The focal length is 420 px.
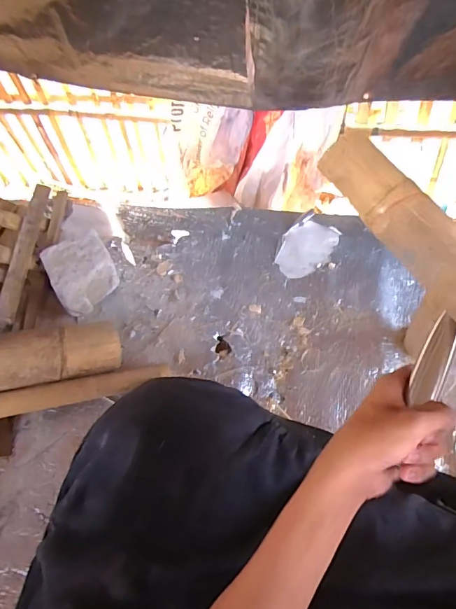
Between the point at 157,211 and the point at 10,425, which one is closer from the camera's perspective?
the point at 10,425

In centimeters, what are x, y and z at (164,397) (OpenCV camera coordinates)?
(-7.9, 11.4, 51.3)

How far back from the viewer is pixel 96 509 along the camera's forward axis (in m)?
0.448

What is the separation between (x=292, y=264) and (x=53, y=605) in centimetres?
64.4

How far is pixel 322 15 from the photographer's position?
2.928ft

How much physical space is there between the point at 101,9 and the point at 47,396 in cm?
96.2

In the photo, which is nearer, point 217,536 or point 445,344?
point 445,344

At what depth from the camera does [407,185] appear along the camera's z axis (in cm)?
39.0

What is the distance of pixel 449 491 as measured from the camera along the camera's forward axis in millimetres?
515

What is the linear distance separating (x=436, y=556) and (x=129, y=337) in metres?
0.557

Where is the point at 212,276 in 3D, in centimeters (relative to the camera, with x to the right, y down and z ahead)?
(-3.1, -5.6, 83.1)

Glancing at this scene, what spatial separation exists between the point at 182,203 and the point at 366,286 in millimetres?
888

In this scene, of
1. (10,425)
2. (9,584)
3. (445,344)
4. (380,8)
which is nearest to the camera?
(445,344)

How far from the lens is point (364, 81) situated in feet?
3.670

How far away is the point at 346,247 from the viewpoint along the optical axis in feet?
2.753

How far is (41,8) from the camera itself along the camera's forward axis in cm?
108.2

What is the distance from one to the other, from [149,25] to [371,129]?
0.723m

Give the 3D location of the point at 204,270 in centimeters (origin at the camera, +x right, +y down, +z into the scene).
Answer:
(-4.7, -6.8, 83.9)

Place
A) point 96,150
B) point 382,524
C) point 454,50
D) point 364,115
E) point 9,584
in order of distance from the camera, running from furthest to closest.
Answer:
point 96,150, point 364,115, point 454,50, point 9,584, point 382,524

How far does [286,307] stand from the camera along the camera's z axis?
0.781 m

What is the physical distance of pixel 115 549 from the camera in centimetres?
41.3

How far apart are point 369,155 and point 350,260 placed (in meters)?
0.443

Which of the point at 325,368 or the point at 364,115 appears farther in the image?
the point at 364,115
